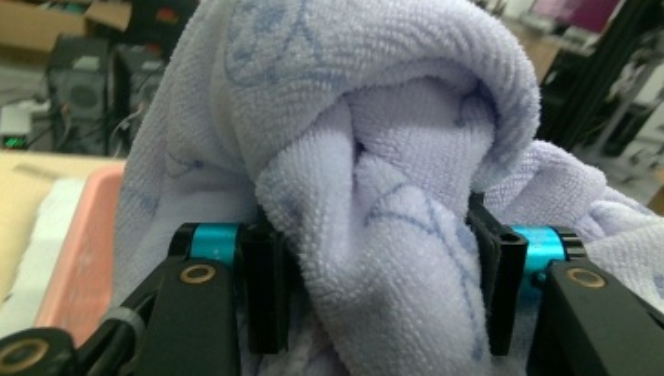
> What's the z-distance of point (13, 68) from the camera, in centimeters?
The depth is 194.0 cm.
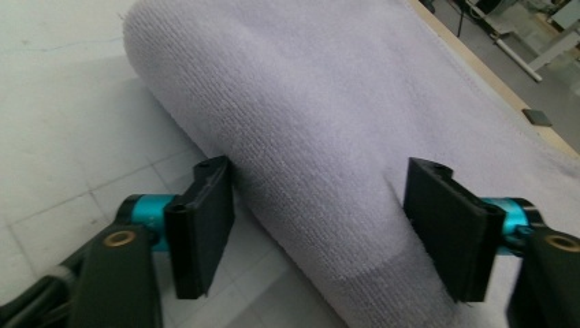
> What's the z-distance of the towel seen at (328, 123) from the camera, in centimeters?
The depth is 8.4 cm.
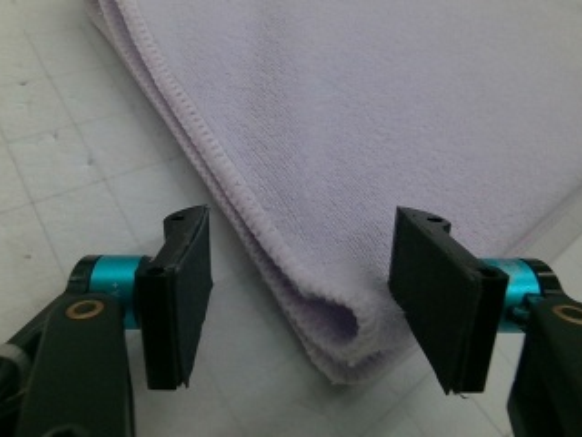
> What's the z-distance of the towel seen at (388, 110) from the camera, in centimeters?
The depth is 16.9 cm.
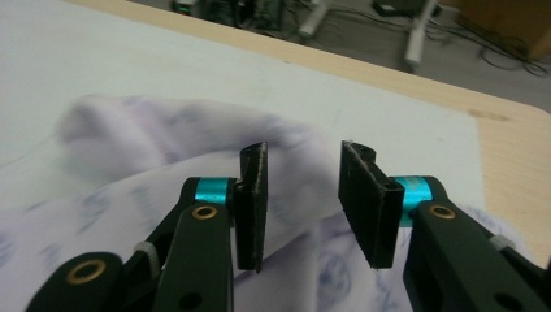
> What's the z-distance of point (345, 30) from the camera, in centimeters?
The depth is 168.9 cm.
